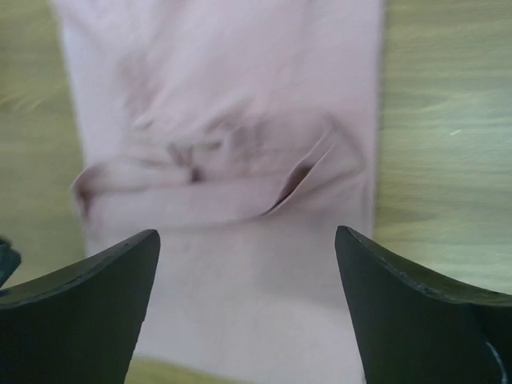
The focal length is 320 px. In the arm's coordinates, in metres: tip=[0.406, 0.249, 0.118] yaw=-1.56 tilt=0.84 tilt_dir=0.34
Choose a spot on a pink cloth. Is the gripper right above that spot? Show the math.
Pink cloth: pixel (226, 112)
Spot straight below the gripper: (292, 209)
Offset right in the image: about -0.048 m
Offset up in the image: about 0.073 m
Image right, in the arm's axes = (cos(yaw), sin(yaw)) = (cos(-1.56), sin(-1.56)) = (0.011, -1.000)
Image up, in the arm's axes = (-sin(yaw), cos(yaw)) = (1.000, 0.011)
Move = offset right * image right + offset up * image up = -0.048 * (0.011, -1.000) + 0.073 * (1.000, 0.011) = (0.072, 0.049) m
Goal = tip + move = (0.406, 0.249) + (0.072, 0.049) = (0.478, 0.298) m
Distance to move = sqrt(0.072^2 + 0.049^2) = 0.087 m
Lined up (within 0.02 m)? 0.087 >= 0.02, so no
